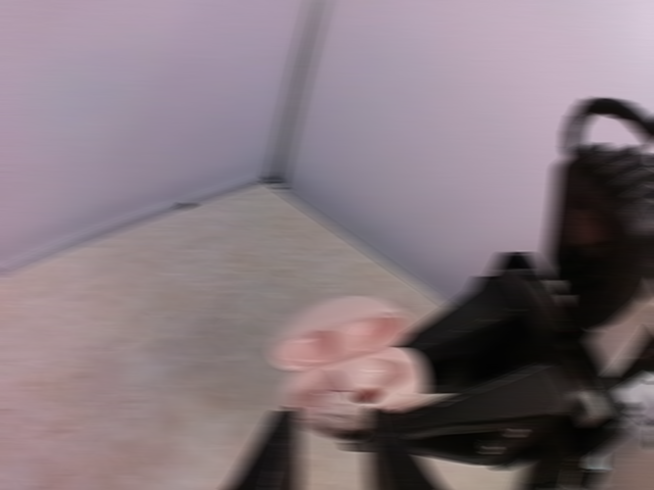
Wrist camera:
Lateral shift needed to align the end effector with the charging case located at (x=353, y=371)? right 0.7 cm
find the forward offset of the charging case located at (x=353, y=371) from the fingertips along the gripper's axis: 2.2 cm
